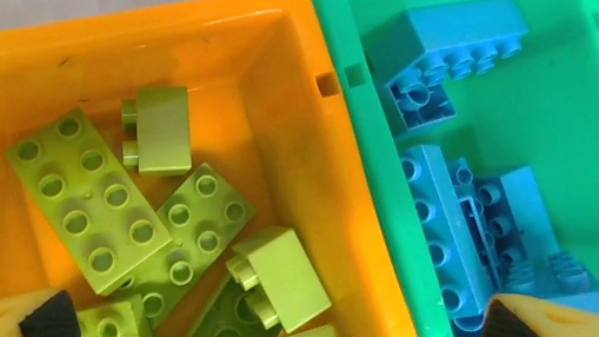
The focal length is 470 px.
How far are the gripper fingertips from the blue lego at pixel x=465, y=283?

The blue lego at pixel x=465, y=283 sits 10.0 cm from the gripper's fingertips.

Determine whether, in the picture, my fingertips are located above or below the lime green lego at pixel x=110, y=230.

In the picture, the fingertips are below the lime green lego at pixel x=110, y=230.

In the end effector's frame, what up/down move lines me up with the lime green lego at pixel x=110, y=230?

The up/down offset of the lime green lego at pixel x=110, y=230 from the tool axis, in the end effector's frame, is 2.7 cm down.

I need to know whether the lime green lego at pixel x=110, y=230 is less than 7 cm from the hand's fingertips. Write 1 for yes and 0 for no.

0

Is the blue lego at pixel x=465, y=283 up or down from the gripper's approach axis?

In the gripper frame, pointing straight at the blue lego at pixel x=465, y=283 requires the gripper to move down.

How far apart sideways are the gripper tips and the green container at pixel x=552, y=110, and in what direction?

In the left-right direction, the green container at pixel x=552, y=110 is displaced from the claw by 12.2 cm to the right.

